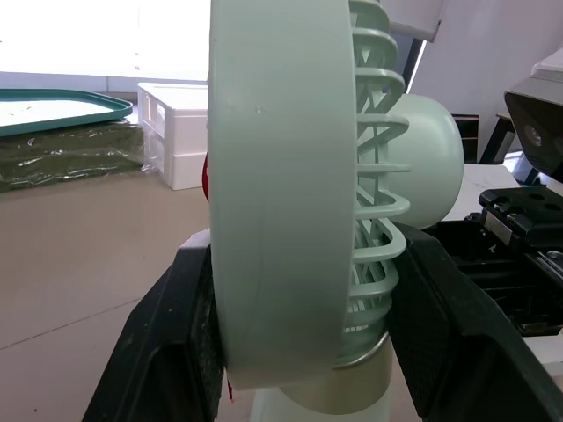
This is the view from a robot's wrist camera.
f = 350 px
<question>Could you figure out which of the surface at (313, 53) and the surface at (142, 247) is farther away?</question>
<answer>surface at (142, 247)</answer>
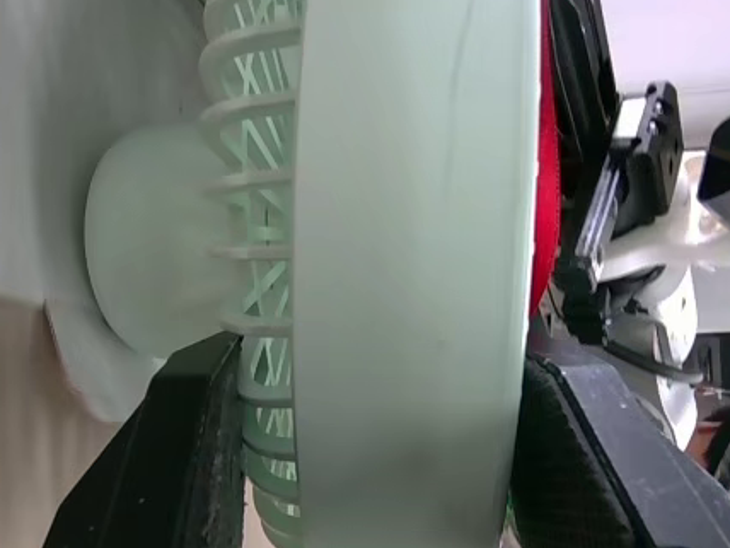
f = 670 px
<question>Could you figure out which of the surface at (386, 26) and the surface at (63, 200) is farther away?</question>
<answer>surface at (63, 200)</answer>
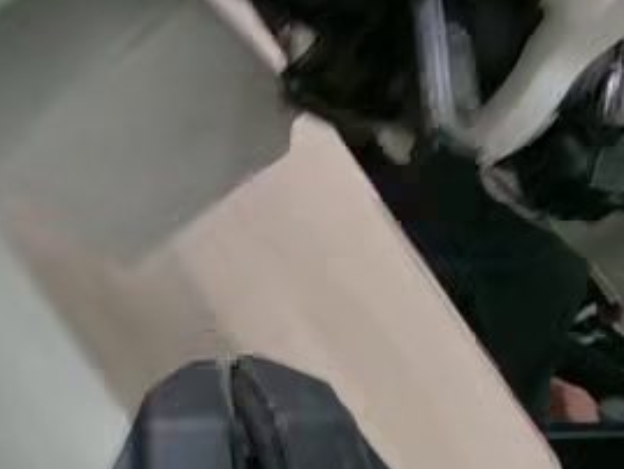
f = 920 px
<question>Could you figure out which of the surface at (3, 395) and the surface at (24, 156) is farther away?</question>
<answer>surface at (24, 156)</answer>
